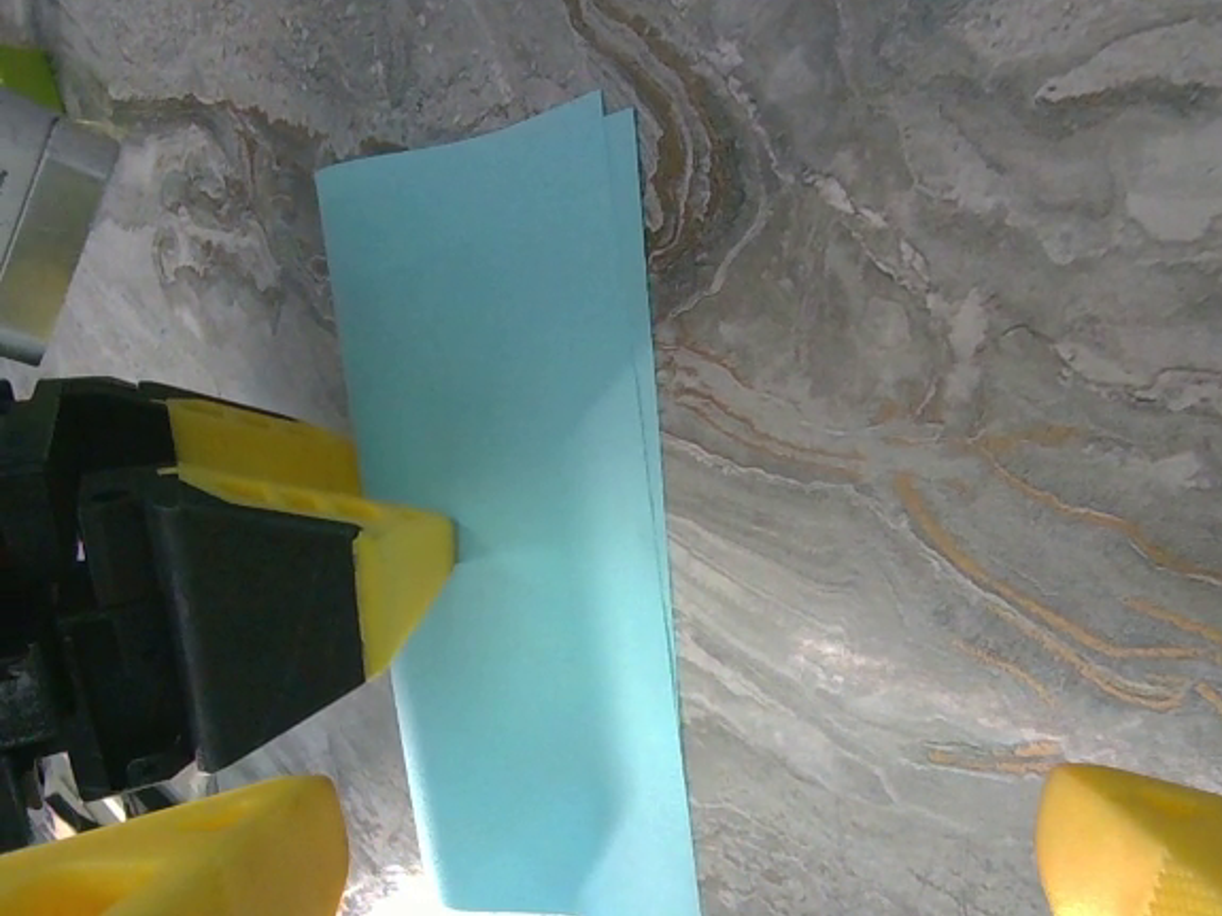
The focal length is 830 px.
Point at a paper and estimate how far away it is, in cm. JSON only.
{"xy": [519, 517], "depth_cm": 20.5}
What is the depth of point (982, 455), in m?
0.131
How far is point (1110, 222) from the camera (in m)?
0.113
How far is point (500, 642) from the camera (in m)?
0.216
